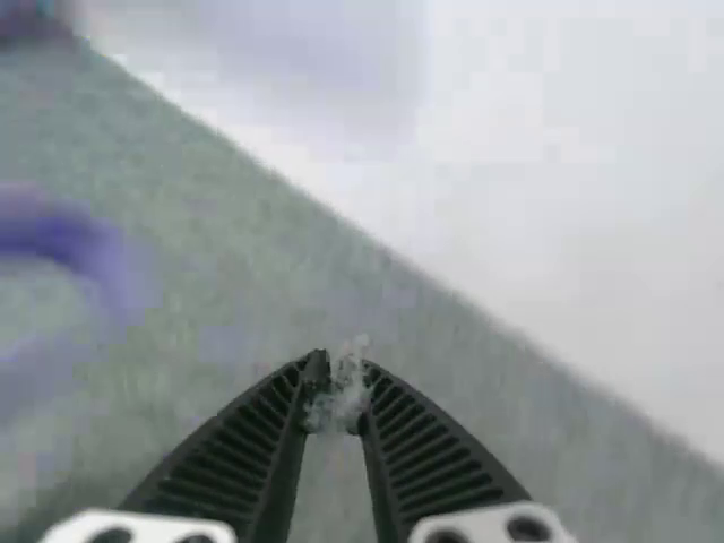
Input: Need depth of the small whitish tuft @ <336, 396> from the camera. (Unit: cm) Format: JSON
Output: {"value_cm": 11.5}
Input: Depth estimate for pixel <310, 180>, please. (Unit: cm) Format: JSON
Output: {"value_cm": 43.5}
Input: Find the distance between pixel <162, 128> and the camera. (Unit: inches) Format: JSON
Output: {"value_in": 17.7}
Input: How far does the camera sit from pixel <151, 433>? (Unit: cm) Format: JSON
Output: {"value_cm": 28.9}
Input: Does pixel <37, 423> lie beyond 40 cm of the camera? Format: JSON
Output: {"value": false}
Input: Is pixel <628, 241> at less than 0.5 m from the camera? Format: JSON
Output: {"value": true}
